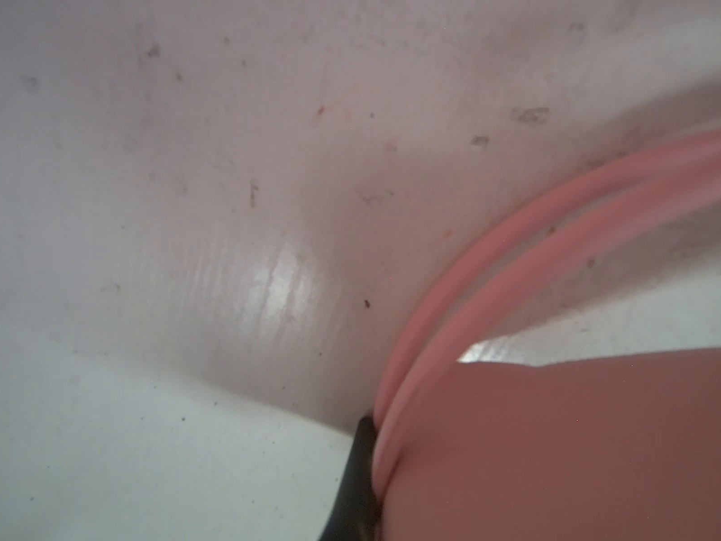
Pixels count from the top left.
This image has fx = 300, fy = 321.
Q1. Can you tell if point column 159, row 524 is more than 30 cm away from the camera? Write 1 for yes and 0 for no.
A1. 0

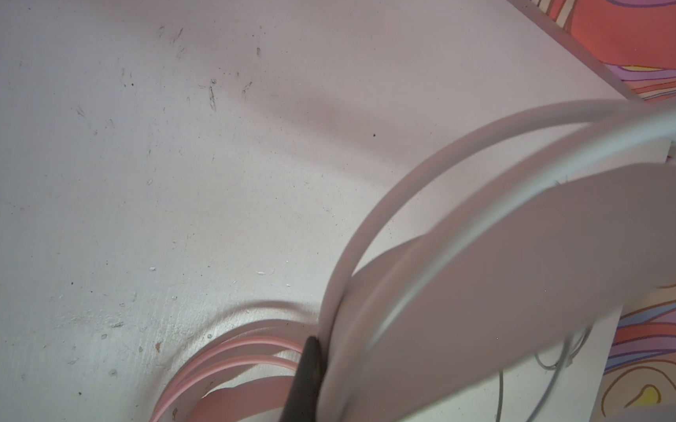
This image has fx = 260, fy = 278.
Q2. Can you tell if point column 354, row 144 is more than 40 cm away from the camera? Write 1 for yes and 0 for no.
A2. 0

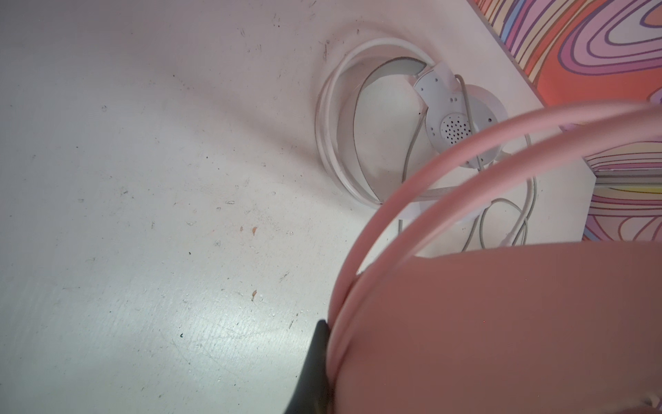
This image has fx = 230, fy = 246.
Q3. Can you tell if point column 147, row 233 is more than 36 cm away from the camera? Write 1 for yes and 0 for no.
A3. 0

